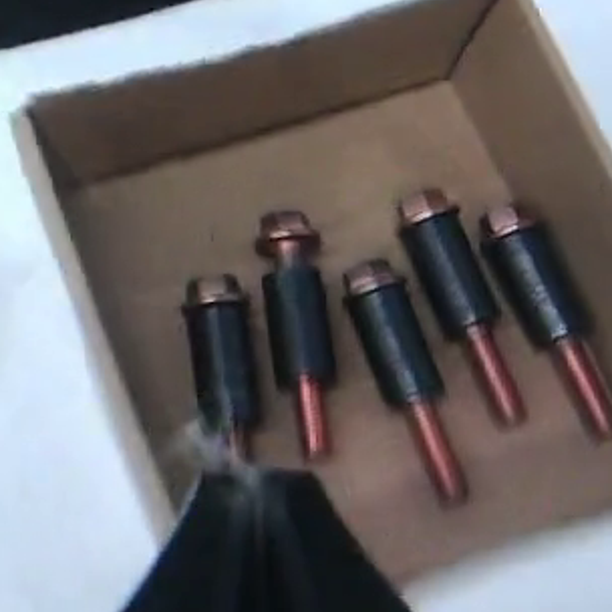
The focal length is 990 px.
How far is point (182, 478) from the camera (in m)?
0.260
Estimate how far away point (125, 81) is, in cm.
24.2
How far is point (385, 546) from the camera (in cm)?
26.0
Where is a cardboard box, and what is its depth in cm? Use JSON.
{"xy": [443, 89], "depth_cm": 30.0}
